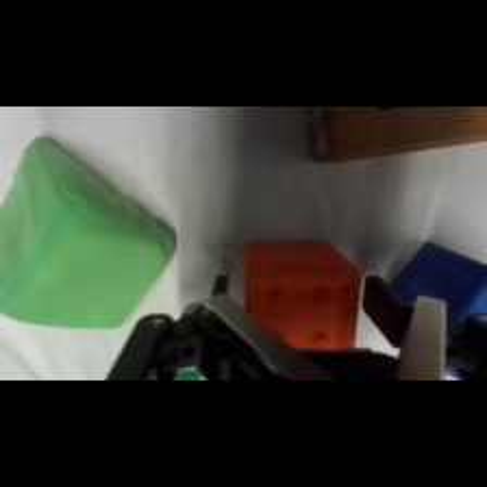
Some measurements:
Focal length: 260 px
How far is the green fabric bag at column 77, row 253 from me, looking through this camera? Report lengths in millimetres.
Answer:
approximately 127 mm
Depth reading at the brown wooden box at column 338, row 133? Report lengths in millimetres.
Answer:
approximately 120 mm
